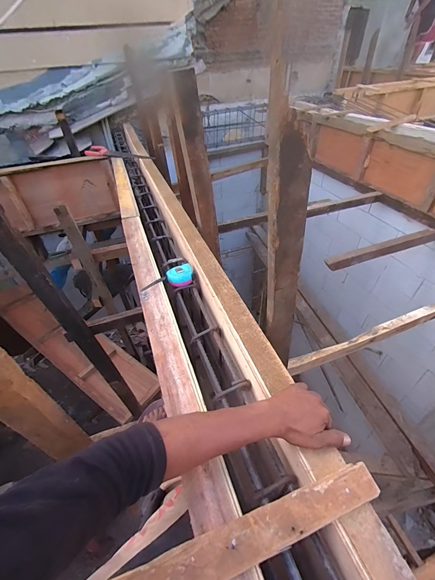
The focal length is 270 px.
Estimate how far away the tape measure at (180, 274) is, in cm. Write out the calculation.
Opposite edges: (165, 275), (192, 275)
Physical span ≈ 8.2 cm
Span in pixels = 192 − 165 = 27 px
Depth = focal length × physical span / span in pixels = 270 × 8.2 / 27 = 82.0 cm
